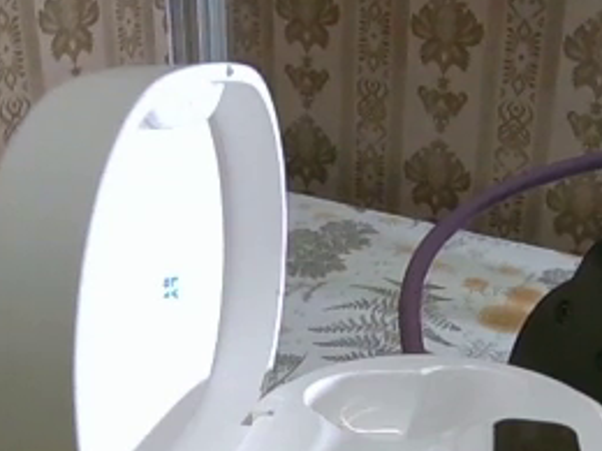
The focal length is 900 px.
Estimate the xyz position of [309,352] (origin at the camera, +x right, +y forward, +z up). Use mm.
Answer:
(6, 593, -84)

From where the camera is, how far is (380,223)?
0.793 meters

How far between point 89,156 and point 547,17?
729mm

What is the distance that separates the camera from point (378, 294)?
670mm

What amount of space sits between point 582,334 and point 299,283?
45.4cm

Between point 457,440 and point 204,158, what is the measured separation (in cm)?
4.1

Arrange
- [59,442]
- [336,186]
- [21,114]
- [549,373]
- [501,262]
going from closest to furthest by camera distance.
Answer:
[59,442]
[549,373]
[501,262]
[21,114]
[336,186]

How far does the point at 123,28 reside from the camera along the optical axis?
85.4 cm

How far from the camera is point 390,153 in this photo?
86.1 centimetres

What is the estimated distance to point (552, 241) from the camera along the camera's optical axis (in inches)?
31.54

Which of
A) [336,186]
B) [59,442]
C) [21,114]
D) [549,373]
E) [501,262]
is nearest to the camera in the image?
[59,442]

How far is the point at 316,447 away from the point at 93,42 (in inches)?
31.02

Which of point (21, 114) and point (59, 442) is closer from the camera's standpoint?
point (59, 442)

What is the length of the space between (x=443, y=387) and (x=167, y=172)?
3.7 centimetres

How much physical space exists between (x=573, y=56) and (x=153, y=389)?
0.707 meters

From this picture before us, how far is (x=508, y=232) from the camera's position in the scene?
0.821 metres

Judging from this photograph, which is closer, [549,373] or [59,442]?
[59,442]

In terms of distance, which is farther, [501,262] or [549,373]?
[501,262]

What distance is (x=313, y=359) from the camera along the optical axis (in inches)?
23.10

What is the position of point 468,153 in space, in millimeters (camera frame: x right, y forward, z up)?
(154, 817, 65)

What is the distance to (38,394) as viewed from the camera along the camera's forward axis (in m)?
0.058

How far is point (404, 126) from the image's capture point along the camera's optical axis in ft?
2.769

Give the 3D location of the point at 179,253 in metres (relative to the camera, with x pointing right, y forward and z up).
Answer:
(-0.012, 0.096, -0.003)
